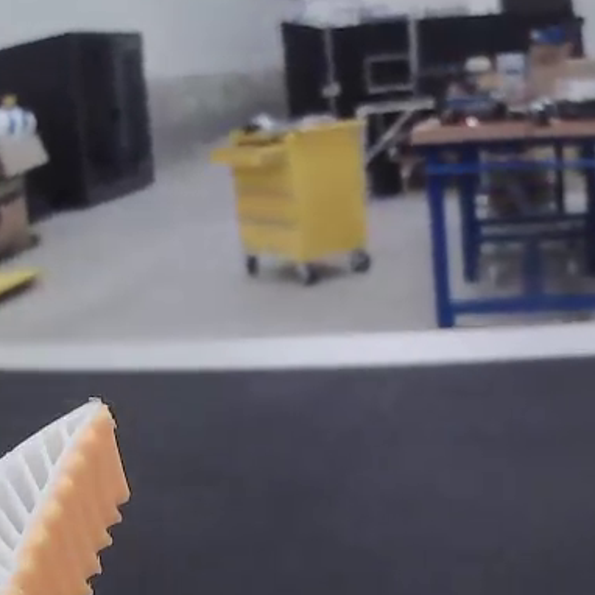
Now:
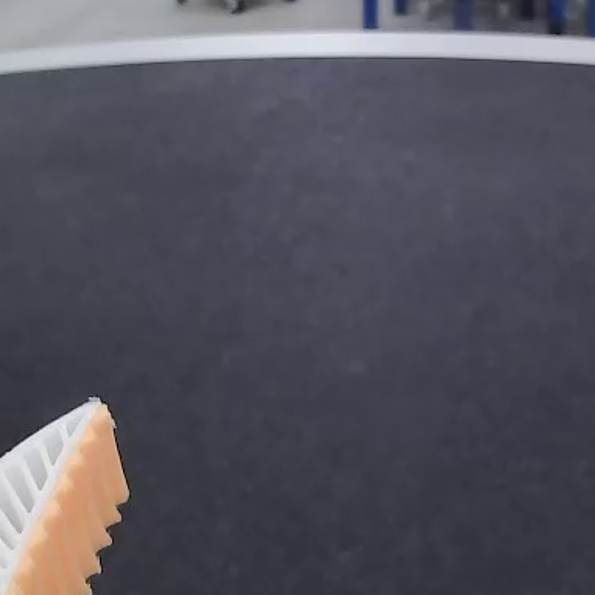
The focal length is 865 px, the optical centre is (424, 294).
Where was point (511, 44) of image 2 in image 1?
[578, 337]
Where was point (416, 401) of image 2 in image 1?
out of view
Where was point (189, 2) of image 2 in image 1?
[260, 273]
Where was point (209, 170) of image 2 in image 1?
[300, 491]
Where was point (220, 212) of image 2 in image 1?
[314, 535]
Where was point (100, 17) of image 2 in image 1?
[171, 286]
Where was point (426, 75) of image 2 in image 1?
[499, 380]
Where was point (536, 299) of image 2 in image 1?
out of view
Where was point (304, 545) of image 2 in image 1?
out of view
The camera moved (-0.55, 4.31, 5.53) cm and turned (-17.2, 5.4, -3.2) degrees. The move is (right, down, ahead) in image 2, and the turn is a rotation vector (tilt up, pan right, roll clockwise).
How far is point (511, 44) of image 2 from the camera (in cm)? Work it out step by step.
Same point in image 1: (578, 337)
Lens distortion: too large to triangulate
Depth: about 100.9 cm
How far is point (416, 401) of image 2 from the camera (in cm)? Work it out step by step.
Same point in image 1: out of view, so can't triangulate
Depth: about 42.1 cm
